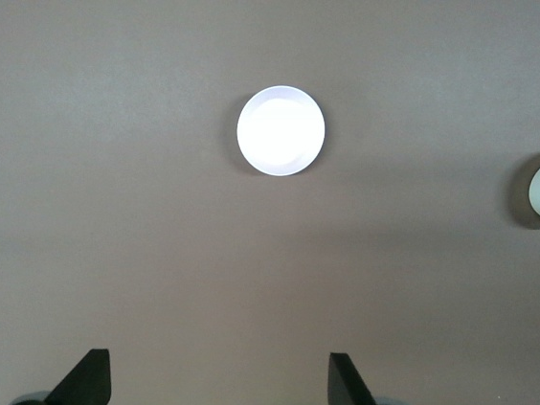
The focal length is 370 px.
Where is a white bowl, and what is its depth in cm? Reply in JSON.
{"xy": [281, 124], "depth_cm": 54.2}
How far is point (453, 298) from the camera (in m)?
0.600
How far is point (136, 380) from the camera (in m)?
0.667
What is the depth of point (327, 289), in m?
0.607
